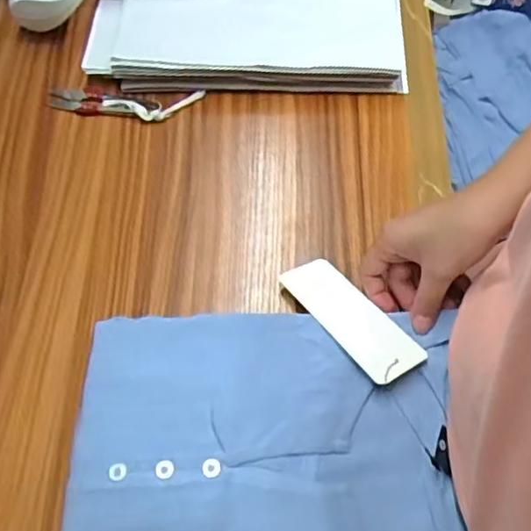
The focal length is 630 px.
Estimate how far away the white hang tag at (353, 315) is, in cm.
45.7
